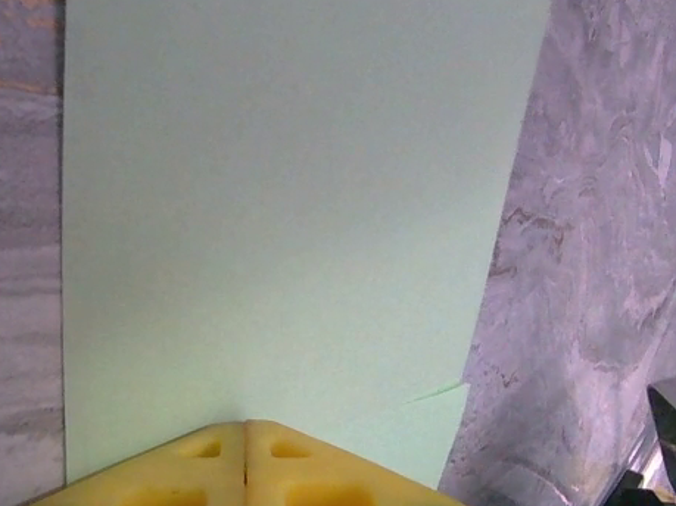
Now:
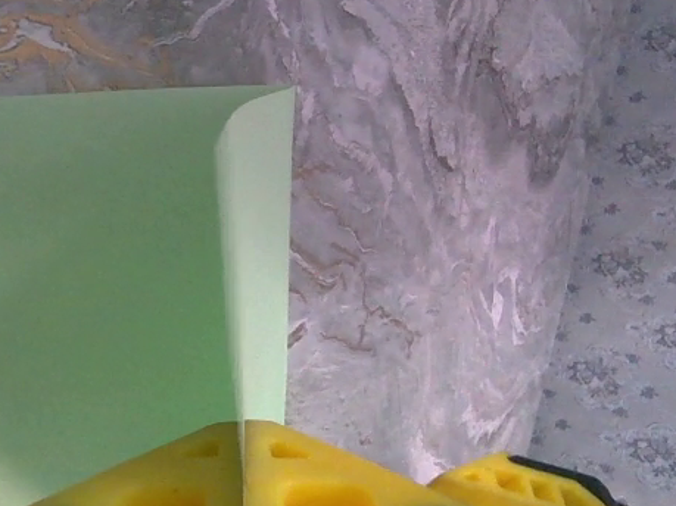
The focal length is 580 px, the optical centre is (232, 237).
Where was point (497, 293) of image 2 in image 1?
[664, 141]
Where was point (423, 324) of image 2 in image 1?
[575, 211]
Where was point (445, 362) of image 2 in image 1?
[603, 250]
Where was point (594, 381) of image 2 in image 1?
out of view
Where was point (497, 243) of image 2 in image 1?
[665, 74]
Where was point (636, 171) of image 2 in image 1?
out of view
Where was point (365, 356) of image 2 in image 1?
[503, 280]
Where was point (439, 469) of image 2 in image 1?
[599, 374]
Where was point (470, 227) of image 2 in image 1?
[632, 61]
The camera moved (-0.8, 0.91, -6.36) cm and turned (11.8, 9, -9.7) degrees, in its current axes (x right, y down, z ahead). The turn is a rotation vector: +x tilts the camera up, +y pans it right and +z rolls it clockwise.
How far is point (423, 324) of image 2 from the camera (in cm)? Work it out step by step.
Match in image 1: (575, 211)
Lens distortion: small
Without the rotation = (575, 211) rotated by (-11.8, -9, 9.7) degrees = (457, 376)
Parallax in y = 376 - 324 = 52 px
Pixels from centre = 376 - 237 = 139 px
Depth = (focal length · move down - pixels from centre · move ahead) / parallax = (580 · 0.91 - 139 · (-6.36)) / 52 = (527.8 - (-884.04)) / 52 = 1411.84 / 52 = 27.2 cm
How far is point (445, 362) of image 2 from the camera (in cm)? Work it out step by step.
Match in image 1: (603, 250)
Lens distortion: small
Without the rotation = (603, 250) rotated by (-11.8, -9, 9.7) degrees = (479, 418)
Parallax in y = 418 - 362 = 56 px
Pixels from centre = 418 - 237 = 181 px
Depth = (focal length · move down - pixels from centre · move ahead) / parallax = (580 · 0.91 - 181 · (-6.36)) / 56 = (527.8 - (-1151.16)) / 56 = 1678.96 / 56 = 30.0 cm
